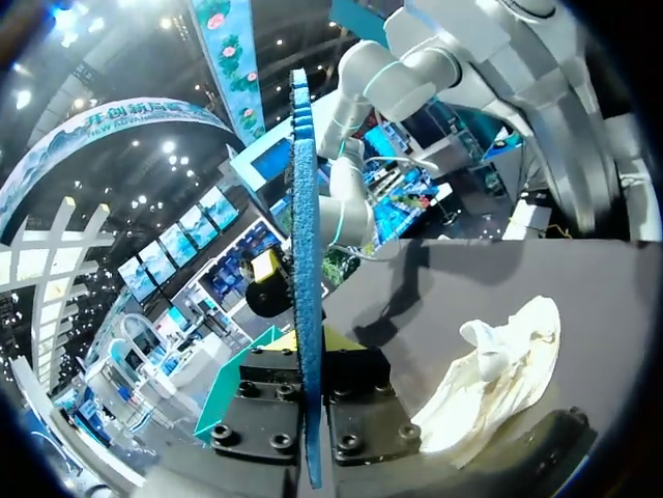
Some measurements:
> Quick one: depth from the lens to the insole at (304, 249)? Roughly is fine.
7cm.
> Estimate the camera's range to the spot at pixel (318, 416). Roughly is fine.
7cm.
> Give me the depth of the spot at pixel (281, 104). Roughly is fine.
561cm.
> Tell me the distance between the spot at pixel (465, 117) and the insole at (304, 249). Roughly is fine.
241cm.
